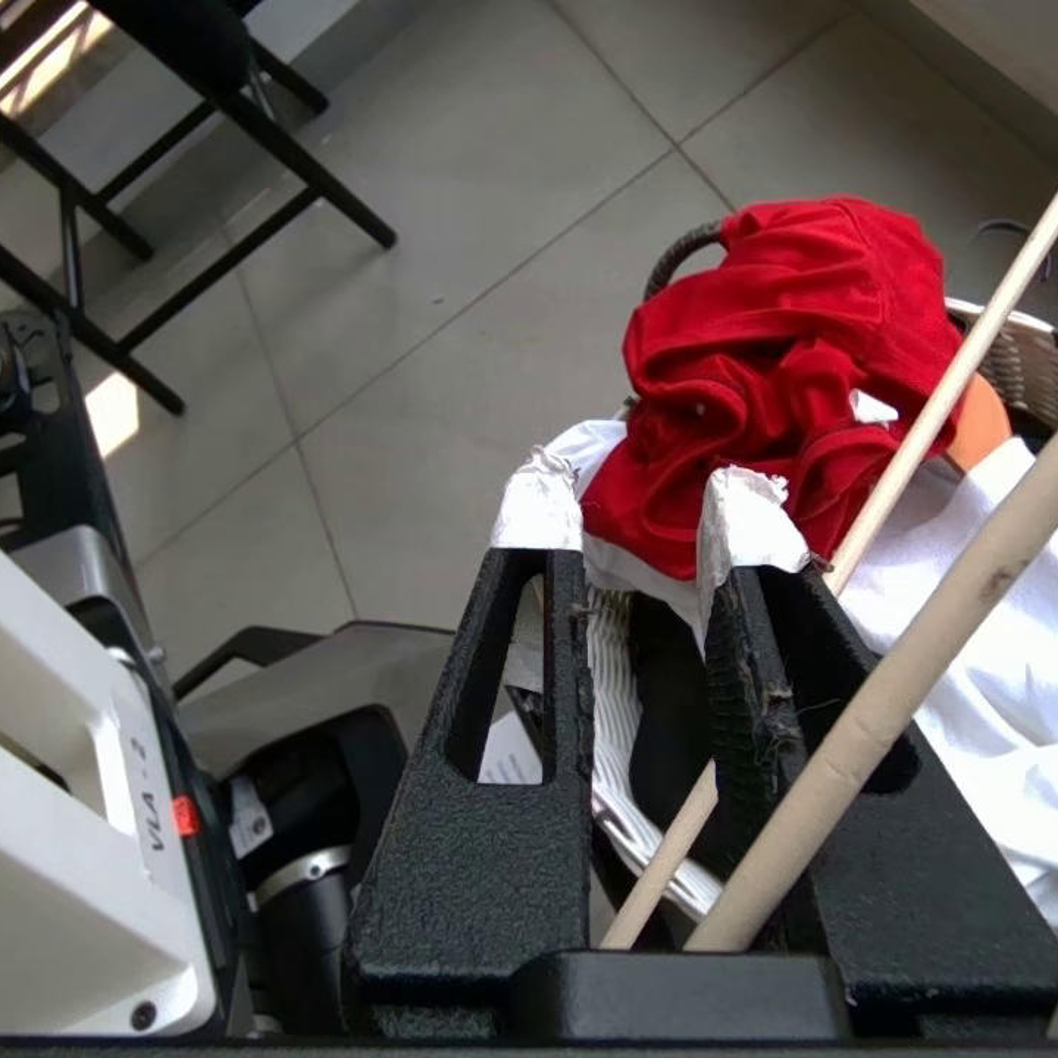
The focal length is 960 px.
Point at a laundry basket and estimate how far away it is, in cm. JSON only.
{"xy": [1042, 365], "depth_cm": 50.5}
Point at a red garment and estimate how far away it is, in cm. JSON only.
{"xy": [807, 321], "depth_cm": 46.8}
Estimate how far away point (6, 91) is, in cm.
136.7
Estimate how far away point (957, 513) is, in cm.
47.6
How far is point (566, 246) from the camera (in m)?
1.16
